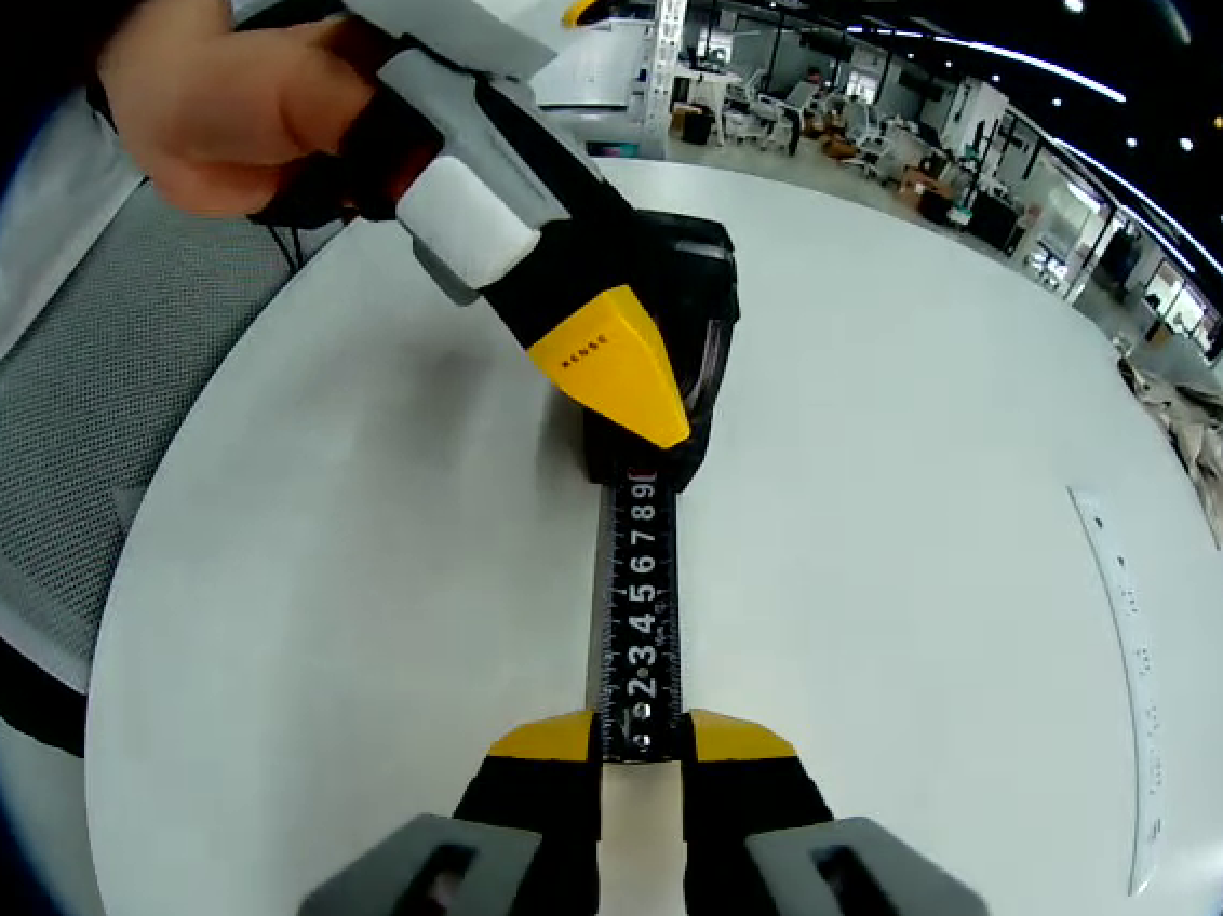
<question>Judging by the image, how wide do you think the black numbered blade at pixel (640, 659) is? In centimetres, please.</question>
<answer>2.1 centimetres</answer>
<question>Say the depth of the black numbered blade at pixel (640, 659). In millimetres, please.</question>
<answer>120 millimetres</answer>
